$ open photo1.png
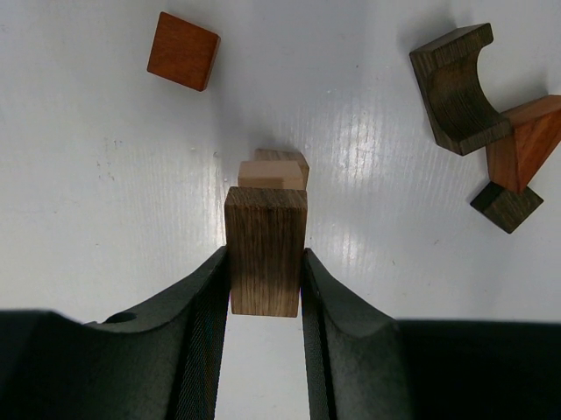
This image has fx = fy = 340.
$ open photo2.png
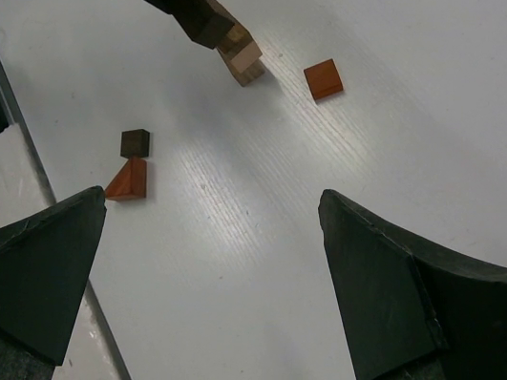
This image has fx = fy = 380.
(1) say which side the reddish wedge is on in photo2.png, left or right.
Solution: left
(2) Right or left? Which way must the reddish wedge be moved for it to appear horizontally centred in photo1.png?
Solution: left
